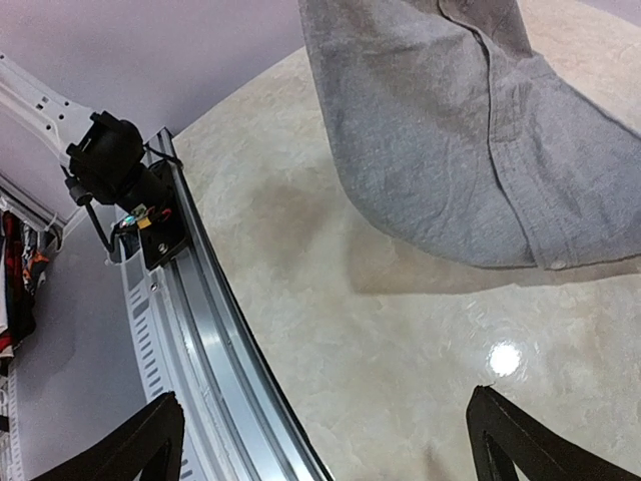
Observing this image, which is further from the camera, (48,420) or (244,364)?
(48,420)

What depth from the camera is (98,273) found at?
1.379 feet

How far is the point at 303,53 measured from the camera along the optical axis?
1.704 feet

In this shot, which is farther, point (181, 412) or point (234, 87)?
point (234, 87)

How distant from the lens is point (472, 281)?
0.793 ft

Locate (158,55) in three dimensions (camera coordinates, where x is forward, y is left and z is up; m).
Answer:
(0.465, 0.271, 0.304)

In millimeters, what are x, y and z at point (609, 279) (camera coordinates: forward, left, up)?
(196, -219, -30)

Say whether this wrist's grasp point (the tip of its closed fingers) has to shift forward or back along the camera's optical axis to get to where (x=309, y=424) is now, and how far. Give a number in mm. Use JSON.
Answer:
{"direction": "forward", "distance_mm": 136}

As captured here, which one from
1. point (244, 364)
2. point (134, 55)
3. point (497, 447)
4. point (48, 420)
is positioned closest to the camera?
point (497, 447)

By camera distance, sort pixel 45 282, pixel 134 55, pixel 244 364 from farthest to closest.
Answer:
pixel 45 282 > pixel 134 55 > pixel 244 364

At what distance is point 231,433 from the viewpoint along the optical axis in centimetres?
24.2

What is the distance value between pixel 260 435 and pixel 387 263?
17.3 cm

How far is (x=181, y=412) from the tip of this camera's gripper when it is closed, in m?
0.05

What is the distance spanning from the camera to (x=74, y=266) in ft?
1.52

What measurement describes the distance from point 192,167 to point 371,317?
33.8 cm

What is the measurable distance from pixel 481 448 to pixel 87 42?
636 mm

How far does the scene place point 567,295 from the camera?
20.6cm

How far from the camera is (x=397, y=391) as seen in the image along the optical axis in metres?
0.22

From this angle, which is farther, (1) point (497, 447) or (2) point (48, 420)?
(2) point (48, 420)

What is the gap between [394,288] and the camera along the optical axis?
0.26m

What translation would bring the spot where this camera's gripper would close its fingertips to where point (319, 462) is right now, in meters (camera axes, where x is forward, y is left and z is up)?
(0.118, 0.003, -0.108)

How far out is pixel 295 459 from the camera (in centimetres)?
21.7

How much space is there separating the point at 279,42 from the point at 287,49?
21 mm

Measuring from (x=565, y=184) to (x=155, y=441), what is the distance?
0.969 ft

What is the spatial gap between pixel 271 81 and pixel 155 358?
0.43 metres

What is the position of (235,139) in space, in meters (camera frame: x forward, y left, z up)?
(0.450, 0.119, 0.138)

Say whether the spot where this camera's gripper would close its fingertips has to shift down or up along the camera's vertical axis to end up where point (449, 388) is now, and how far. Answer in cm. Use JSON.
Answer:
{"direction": "down", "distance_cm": 5.0}
